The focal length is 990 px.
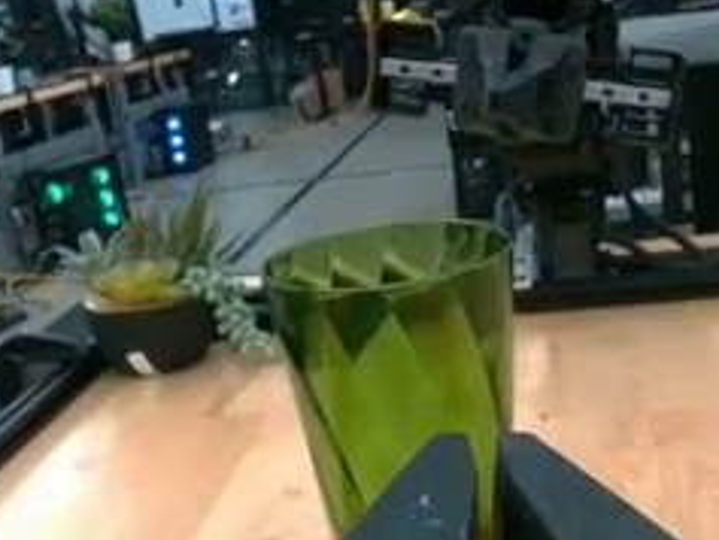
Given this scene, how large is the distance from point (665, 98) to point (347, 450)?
1.052ft

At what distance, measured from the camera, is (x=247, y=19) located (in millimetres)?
5413

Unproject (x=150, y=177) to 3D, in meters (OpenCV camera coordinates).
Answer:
(-1.139, -0.501, 5.458)

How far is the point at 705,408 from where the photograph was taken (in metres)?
0.55

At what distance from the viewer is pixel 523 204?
758 millimetres

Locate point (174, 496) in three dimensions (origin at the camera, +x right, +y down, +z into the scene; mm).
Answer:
(-102, 125, 541)

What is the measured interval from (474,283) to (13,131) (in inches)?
193.58

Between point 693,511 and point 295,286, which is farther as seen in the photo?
point 693,511

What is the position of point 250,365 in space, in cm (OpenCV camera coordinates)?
(-8.0, 7.1, 72.5)

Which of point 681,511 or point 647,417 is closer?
point 681,511

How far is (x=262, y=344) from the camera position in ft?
2.42

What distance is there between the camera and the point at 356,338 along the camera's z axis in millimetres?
329

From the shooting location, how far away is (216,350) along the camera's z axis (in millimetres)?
772

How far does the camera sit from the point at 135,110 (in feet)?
17.80

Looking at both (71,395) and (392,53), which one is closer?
(392,53)

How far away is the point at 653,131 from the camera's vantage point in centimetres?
56.7

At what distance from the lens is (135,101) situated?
18.106 feet

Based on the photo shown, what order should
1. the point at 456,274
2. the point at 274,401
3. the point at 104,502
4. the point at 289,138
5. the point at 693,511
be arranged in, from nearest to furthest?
the point at 456,274
the point at 693,511
the point at 104,502
the point at 274,401
the point at 289,138

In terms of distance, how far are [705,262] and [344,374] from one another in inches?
18.89

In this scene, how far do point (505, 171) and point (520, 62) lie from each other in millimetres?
185

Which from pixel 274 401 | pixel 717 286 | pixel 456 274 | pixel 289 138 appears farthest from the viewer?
pixel 289 138

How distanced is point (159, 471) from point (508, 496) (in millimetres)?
506

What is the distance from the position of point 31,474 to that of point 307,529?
20.3 centimetres
